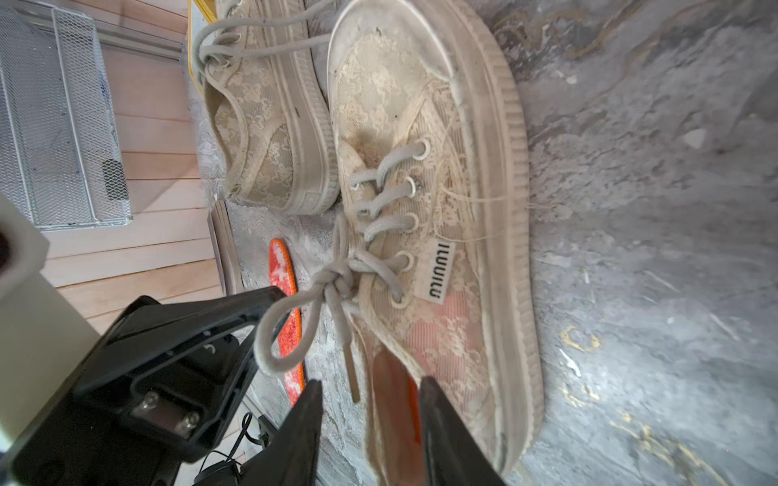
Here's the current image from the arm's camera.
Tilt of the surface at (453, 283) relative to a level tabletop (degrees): 50°
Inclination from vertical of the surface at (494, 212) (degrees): 14°
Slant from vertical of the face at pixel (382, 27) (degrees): 81°
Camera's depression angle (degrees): 45°
